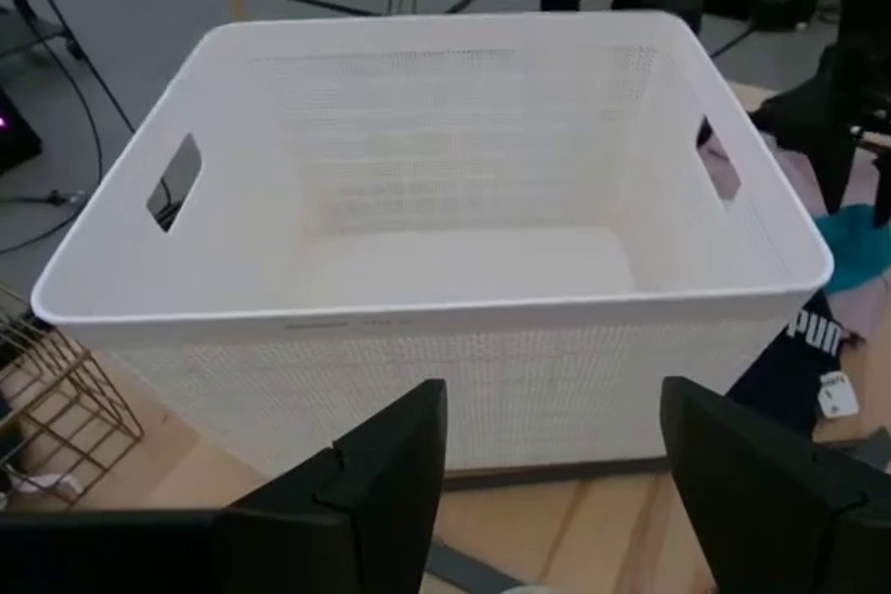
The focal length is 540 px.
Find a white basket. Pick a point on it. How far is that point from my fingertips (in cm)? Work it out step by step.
Where the fingertips would meet: pixel (550, 395), depth: about 11.0 cm
White basket: pixel (466, 353), depth: about 26.8 cm
Forward = object depth - fingertip depth = 26.8 - 11.0 = 15.8 cm
Right of the fingertips: about -2.8 cm
Down from the fingertips: about 0.7 cm
Distance = sqrt(forward^2 + right^2 + down^2) = sqrt(15.8^2 + (-2.8)^2 + 0.7^2) = 16.1 cm
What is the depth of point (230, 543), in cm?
3.7
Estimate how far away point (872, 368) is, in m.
0.47
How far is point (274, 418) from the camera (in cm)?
31.3
